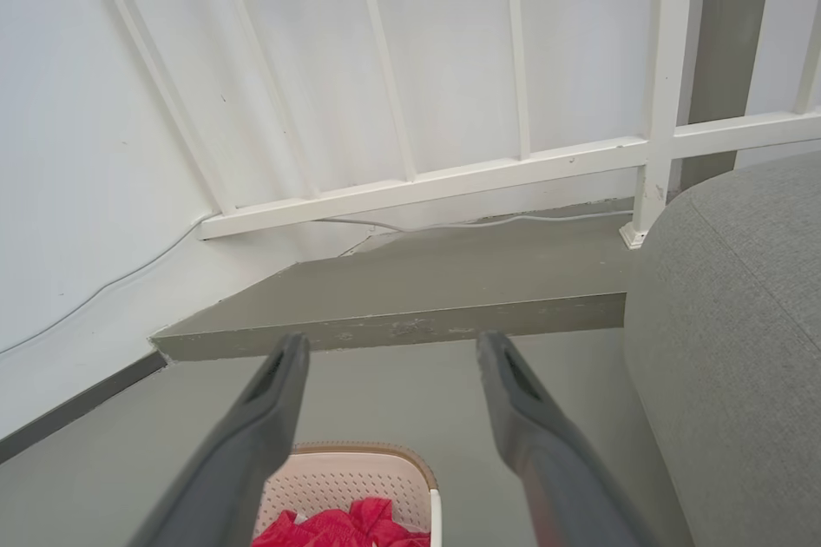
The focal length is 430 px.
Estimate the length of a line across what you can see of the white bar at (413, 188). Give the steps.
Real span ≈ 80.8 cm
Edges: (201, 224), (645, 149)
Span in pixels = √((645 − 201)² + (224 − 149)²) = 450 px
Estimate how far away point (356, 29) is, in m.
0.815
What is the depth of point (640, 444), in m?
0.524
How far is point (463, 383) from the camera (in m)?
0.682
